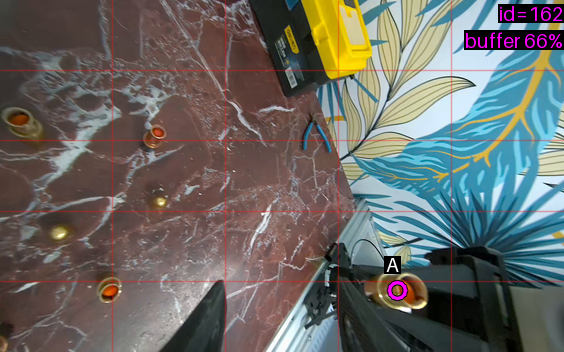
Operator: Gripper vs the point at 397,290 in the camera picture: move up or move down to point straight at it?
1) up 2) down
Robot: 2
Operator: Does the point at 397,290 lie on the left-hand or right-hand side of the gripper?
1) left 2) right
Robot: 2
